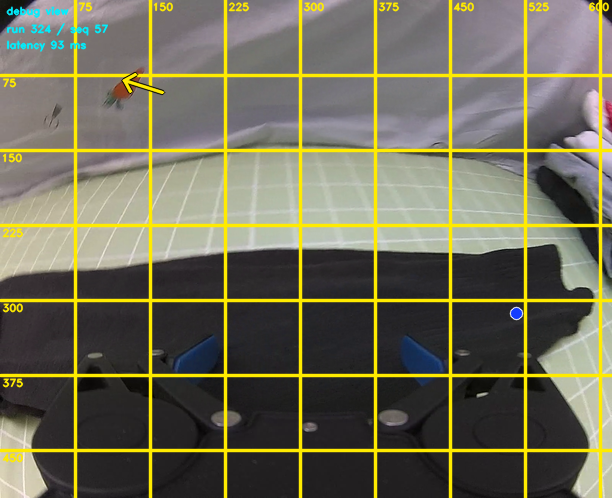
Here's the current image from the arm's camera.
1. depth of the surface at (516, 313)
Estimated at 0.187 meters.
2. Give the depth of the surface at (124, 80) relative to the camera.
Its depth is about 0.245 meters.
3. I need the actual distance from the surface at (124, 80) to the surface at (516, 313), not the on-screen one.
About 0.490 meters, straight-line.
